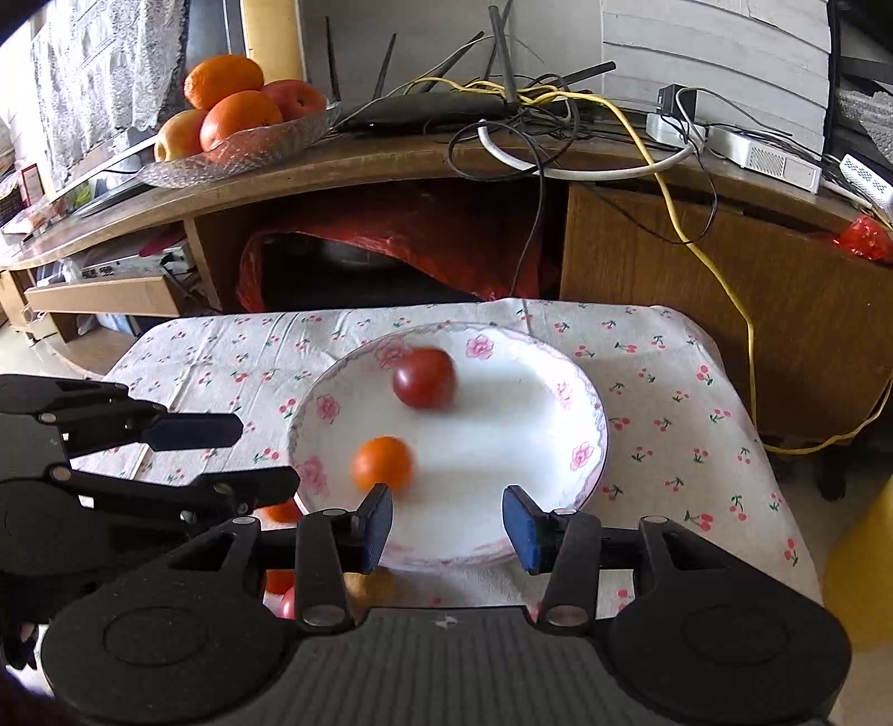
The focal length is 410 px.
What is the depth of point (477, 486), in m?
0.222
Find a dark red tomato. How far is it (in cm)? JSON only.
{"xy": [425, 378], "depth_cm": 25.0}
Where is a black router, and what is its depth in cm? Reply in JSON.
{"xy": [425, 109], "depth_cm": 36.2}
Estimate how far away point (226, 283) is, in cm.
43.5
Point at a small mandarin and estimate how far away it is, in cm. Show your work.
Location: (383, 462)
Endpoints: (352, 462), (414, 464)
Size in pixels = √((414 - 352)² + (464 - 462)²) = 62 px
Real size ≈ 3.4 cm
Depth = focal length × real size / size in pixels = 410 × 3.4 / 62 = 22.5 cm
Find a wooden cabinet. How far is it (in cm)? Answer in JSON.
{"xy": [670, 263], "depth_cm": 30.1}
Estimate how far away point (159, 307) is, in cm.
39.7
